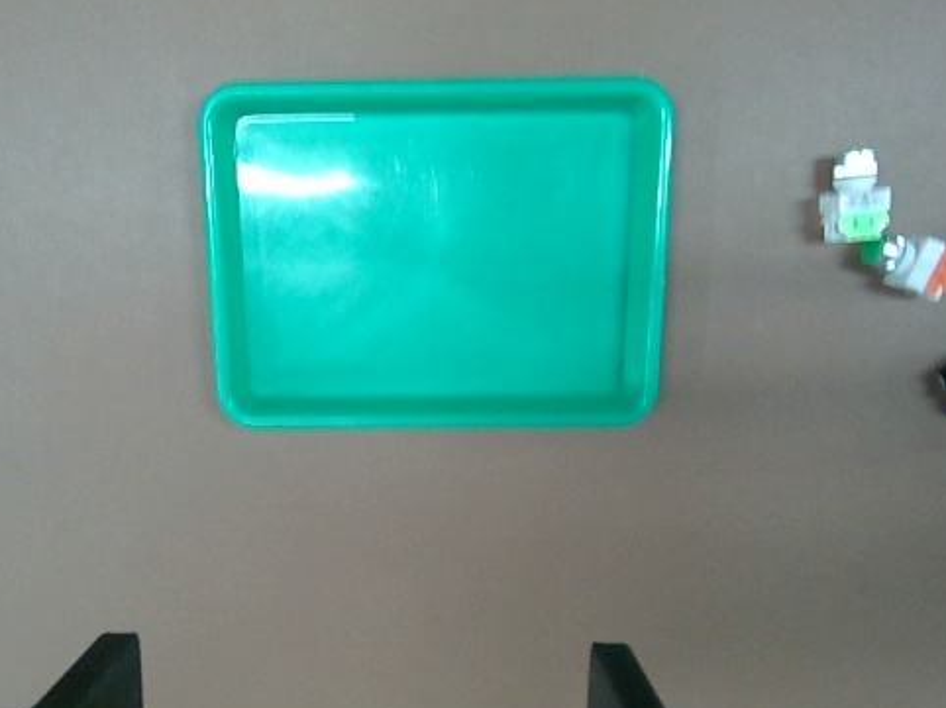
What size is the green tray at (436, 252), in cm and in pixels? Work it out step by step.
Actual size ≈ 33.6 cm
Edge pixels: (210, 252), (666, 252)
Apparent size = 666 - 210 = 456 px
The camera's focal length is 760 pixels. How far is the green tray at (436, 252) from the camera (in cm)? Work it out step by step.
Distance from the camera = focal length * actual size / apparent size = 760 * 33.6 / 456 = 56.0 cm
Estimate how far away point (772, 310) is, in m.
0.59
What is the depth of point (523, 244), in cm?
57.9
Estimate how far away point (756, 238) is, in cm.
57.9
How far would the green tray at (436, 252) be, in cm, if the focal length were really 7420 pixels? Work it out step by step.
Distance from the camera = focal length * actual size / apparent size = 7420 * 33.6 / 456 = 546.7 cm
